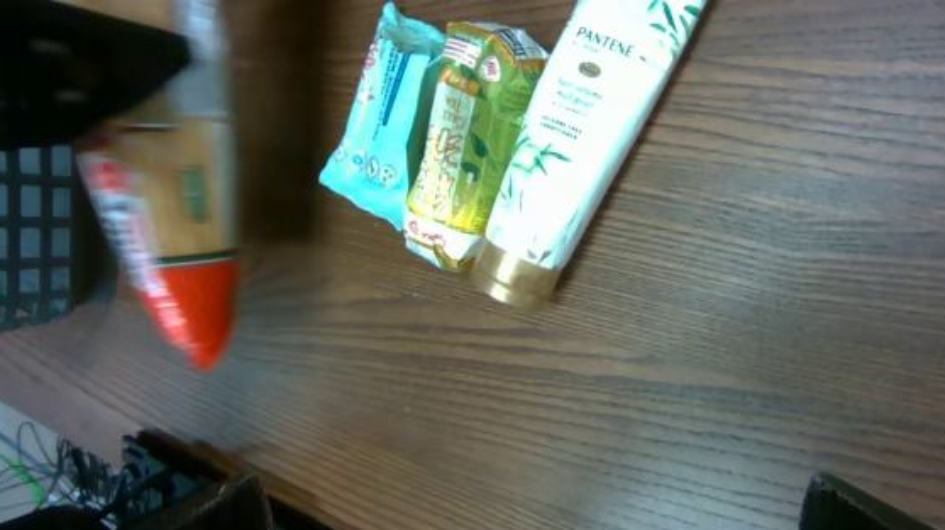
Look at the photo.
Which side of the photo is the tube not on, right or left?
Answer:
left
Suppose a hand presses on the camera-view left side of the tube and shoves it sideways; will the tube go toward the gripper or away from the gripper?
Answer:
away from the gripper
